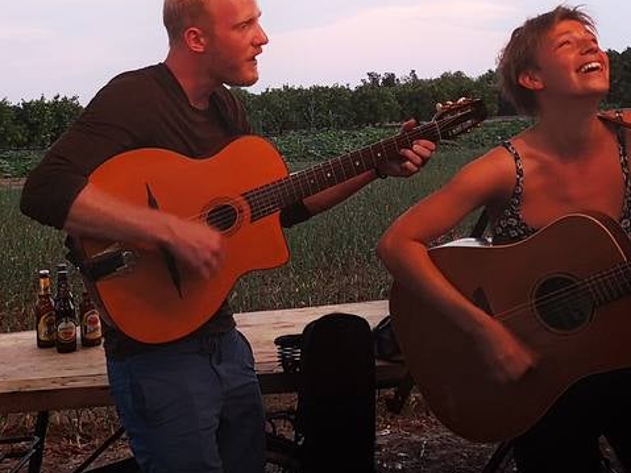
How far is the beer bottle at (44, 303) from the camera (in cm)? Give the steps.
Edges: (42, 268), (45, 349)
Real size ≈ 37.8 cm
Size in pixels = sqrt((45 - 42)^2 + (349 - 268)^2) = 81 px
Focal length ≈ 1070 px
Distance from the camera = focal length * real size / size in pixels = 1070 * 37.8 / 81 = 499.3 cm
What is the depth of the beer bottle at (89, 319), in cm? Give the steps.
Edges: (83, 282), (86, 348)
Real size ≈ 30.5 cm
Size in pixels = sqrt((86 - 83)^2 + (348 - 282)^2) = 66 px
Distance from the camera = focal length * real size / size in pixels = 1070 * 30.5 / 66 = 494.5 cm
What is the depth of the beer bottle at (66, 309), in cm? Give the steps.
Edges: (65, 264), (65, 353)
Real size ≈ 40.7 cm
Size in pixels = 353 - 264 = 89 px
Distance from the camera = focal length * real size / size in pixels = 1070 * 40.7 / 89 = 489.3 cm
